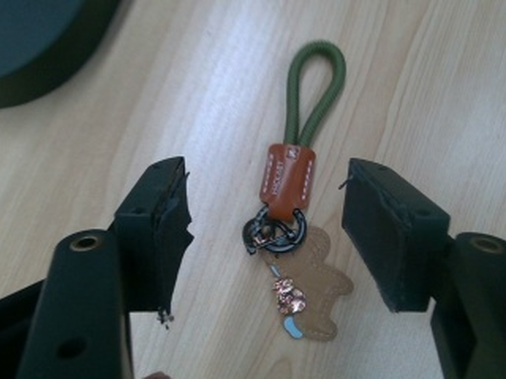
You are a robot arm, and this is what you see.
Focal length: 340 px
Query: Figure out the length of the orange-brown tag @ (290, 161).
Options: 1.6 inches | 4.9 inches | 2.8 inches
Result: 1.6 inches
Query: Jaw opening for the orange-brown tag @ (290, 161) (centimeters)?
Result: 2.5 centimeters
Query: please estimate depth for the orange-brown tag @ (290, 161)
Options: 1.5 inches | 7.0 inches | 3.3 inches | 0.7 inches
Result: 7.0 inches
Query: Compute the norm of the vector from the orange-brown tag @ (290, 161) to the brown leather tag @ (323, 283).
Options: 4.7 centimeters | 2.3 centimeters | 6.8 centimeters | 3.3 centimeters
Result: 6.8 centimeters
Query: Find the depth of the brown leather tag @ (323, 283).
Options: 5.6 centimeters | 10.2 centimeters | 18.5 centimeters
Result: 18.5 centimeters
